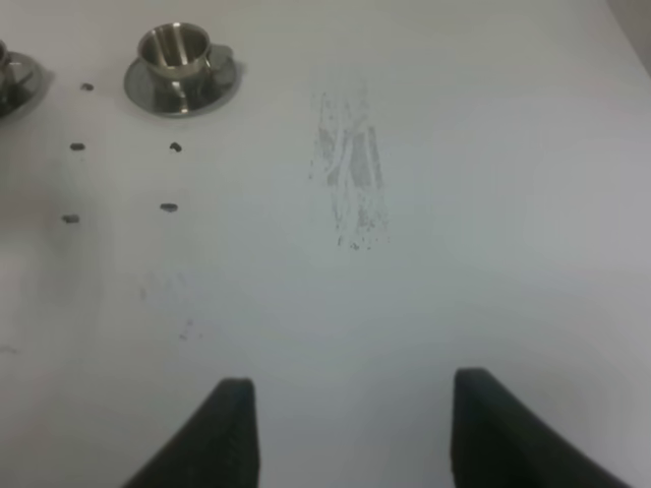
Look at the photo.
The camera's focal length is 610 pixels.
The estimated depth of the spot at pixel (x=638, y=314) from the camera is 38.9 centimetres.
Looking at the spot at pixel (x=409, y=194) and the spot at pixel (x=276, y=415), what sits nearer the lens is the spot at pixel (x=276, y=415).
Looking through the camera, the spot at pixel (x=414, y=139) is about 48.4 centimetres away.
